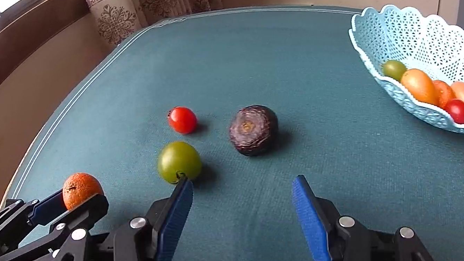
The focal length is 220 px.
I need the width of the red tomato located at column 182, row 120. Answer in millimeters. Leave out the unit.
30
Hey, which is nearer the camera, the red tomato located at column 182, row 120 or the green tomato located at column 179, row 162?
green tomato
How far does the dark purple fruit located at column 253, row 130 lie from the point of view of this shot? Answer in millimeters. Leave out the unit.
168
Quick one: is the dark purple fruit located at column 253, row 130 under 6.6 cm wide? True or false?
True.
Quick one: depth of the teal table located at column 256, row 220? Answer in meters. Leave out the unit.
0.141
